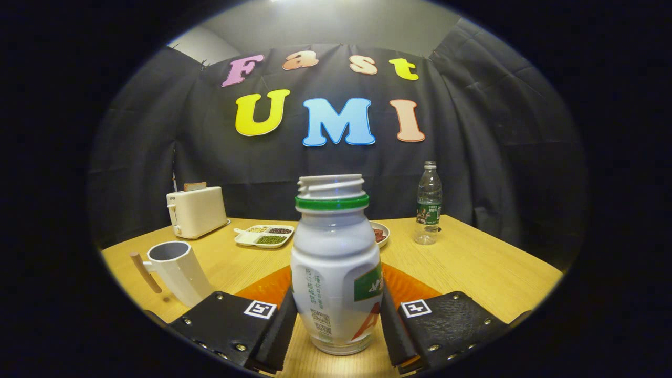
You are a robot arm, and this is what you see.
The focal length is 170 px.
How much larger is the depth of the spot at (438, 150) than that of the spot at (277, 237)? I'd say 13.3 in.
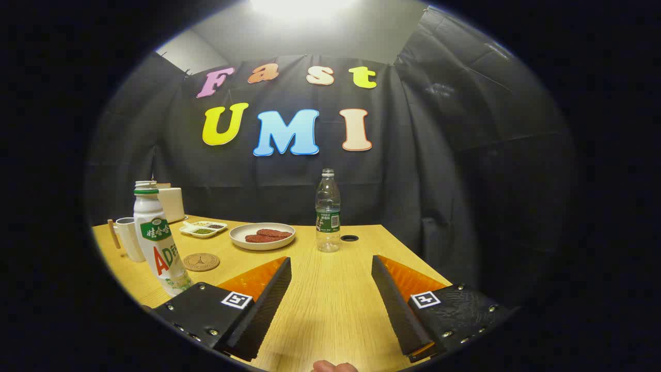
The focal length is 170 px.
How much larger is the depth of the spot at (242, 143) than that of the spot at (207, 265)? I'd say 18.8 in.
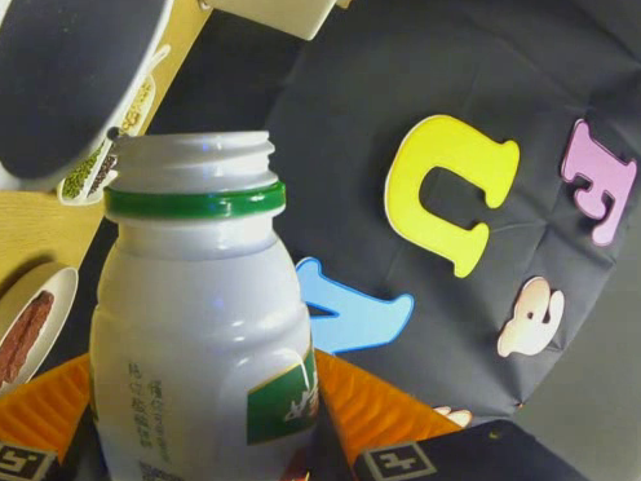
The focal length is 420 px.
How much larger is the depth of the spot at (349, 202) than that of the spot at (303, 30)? I'd say 10.8 in.
